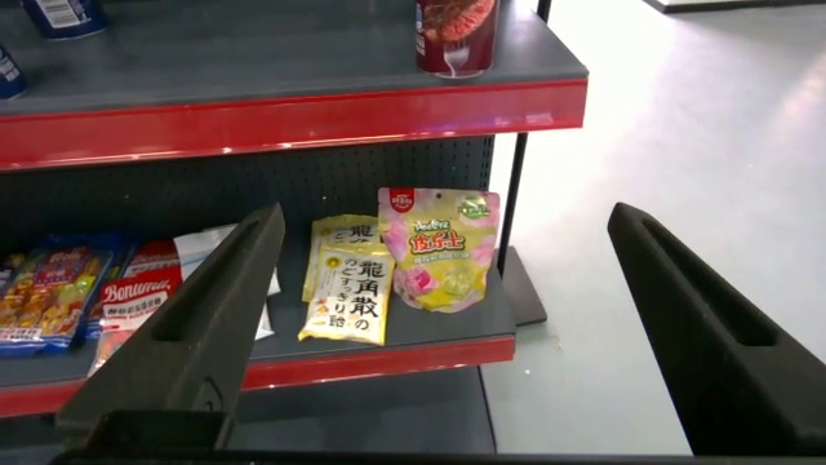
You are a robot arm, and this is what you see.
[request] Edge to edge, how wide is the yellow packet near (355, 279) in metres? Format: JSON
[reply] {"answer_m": 0.118}
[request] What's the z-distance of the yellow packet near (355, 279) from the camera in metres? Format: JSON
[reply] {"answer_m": 0.711}
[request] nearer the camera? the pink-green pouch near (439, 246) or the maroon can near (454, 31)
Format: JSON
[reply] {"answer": "maroon can"}
